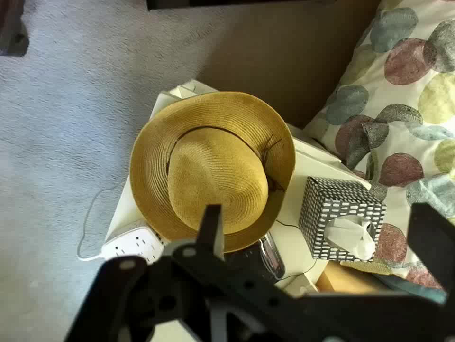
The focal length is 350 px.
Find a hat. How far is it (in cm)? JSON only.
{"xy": [213, 156], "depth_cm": 56.4}
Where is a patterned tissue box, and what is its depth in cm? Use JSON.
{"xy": [337, 197], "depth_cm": 58.9}
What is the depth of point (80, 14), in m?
1.207
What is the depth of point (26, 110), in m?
1.282
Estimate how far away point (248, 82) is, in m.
1.312
